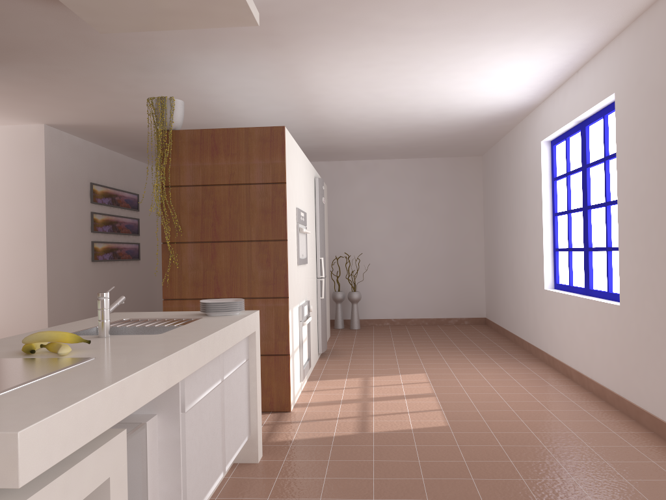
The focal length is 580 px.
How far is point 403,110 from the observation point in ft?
18.7

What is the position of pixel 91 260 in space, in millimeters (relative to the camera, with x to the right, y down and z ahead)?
(-2881, 120, 6877)

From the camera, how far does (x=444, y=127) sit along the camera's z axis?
257 inches

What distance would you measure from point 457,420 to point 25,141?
507 centimetres

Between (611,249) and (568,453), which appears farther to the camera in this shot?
(611,249)

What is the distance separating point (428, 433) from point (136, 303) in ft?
18.9

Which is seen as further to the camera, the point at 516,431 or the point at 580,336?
the point at 580,336

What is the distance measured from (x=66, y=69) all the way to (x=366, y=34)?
7.40ft

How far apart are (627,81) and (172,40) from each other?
294 cm

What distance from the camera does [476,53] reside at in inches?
161

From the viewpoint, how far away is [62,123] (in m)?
5.93

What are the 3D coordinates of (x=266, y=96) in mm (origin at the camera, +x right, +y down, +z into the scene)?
(-587, -1354, 5079)

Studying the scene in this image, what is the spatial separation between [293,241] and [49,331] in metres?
2.59

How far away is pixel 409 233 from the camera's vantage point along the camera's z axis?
28.4 ft

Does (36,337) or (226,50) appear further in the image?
(226,50)

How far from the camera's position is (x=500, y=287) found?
24.7 ft

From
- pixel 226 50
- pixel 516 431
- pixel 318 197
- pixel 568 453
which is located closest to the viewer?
pixel 568 453

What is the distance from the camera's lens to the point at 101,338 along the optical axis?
2193 mm

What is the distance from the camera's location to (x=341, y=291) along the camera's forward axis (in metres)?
8.52

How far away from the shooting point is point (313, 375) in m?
5.20

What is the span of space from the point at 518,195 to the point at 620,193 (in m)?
2.69

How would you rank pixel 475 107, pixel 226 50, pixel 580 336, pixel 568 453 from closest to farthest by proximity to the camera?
pixel 568 453 < pixel 226 50 < pixel 580 336 < pixel 475 107

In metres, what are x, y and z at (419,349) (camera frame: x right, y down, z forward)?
(0.98, 1.12, 6.50)
